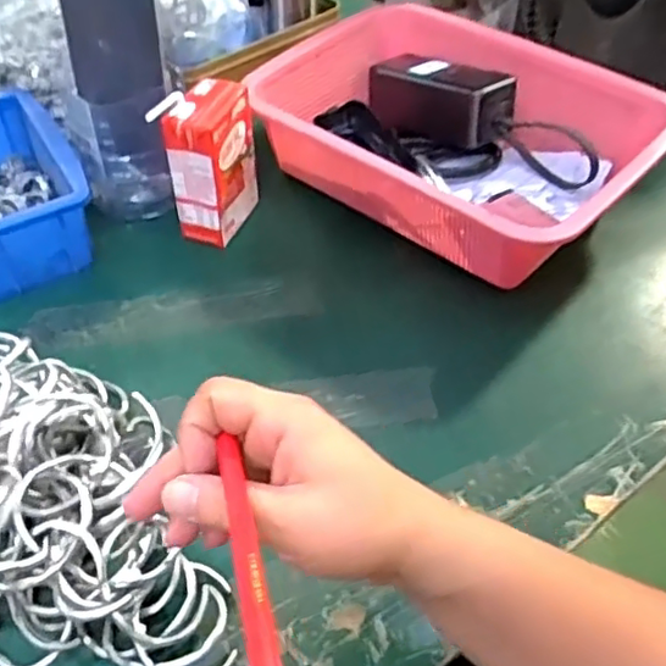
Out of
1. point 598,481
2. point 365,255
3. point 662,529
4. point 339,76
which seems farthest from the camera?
point 662,529

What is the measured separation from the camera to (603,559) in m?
1.164

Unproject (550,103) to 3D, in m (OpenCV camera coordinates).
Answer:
(0.181, -0.192, 0.639)

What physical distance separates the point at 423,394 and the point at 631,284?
192 mm

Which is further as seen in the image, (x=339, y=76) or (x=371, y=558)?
(x=339, y=76)

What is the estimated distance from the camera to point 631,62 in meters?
0.773

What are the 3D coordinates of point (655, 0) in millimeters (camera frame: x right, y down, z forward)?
(305, -316, 740)

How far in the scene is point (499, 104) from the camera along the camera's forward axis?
61.1 cm

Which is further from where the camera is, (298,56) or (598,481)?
(298,56)

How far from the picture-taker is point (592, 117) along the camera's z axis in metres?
0.618

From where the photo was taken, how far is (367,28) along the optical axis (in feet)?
2.182

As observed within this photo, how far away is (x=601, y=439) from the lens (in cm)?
47.3

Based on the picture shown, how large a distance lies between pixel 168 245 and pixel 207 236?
1.46 inches

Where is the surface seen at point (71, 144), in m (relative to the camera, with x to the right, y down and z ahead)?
(-0.203, -0.146, 0.554)

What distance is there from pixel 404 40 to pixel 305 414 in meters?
0.494

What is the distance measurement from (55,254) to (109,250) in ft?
0.181

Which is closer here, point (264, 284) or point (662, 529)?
point (264, 284)

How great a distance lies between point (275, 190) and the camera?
0.631 meters

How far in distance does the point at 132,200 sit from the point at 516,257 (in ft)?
1.060

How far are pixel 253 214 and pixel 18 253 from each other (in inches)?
7.57

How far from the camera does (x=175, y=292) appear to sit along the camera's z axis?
561mm

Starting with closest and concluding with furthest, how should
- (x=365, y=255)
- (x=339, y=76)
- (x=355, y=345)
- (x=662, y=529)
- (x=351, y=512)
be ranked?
(x=351, y=512), (x=355, y=345), (x=365, y=255), (x=339, y=76), (x=662, y=529)

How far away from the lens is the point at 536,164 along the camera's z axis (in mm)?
609
